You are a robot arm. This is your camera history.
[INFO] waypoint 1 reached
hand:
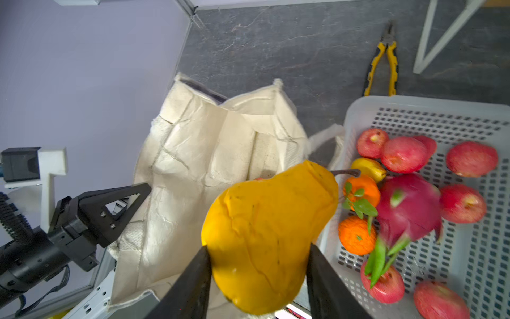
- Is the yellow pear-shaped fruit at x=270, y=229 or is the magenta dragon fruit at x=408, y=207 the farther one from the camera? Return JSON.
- {"answer": "magenta dragon fruit"}
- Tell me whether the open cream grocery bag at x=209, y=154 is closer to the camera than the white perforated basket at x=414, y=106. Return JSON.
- {"answer": false}
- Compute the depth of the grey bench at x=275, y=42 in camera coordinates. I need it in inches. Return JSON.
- {"answer_in": 20.8}
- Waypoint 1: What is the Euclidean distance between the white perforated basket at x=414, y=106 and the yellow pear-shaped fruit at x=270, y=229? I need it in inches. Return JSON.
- {"answer_in": 13.5}
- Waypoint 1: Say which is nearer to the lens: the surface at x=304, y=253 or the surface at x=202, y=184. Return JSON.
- {"answer": "surface at x=304, y=253"}
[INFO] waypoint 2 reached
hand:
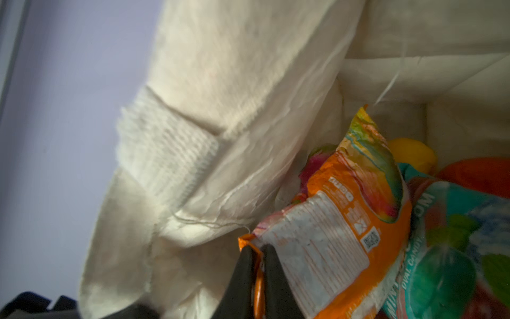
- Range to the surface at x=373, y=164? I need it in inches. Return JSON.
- {"answer_in": 4.3}
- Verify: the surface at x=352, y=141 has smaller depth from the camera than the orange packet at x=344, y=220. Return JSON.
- {"answer": false}
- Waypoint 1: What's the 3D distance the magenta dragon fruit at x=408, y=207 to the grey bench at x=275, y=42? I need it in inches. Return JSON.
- {"answer_in": 19.5}
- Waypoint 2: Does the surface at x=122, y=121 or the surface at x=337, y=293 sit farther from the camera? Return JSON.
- {"answer": "surface at x=337, y=293"}
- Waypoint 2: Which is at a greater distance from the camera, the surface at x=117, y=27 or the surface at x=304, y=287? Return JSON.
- {"answer": "surface at x=117, y=27"}
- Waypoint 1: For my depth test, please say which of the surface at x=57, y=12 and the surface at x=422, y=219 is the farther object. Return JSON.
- {"answer": "surface at x=57, y=12"}
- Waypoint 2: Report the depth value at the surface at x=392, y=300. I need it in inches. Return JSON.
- {"answer_in": 4.7}
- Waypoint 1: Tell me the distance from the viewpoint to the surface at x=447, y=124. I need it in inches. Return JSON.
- {"answer_in": 11.8}
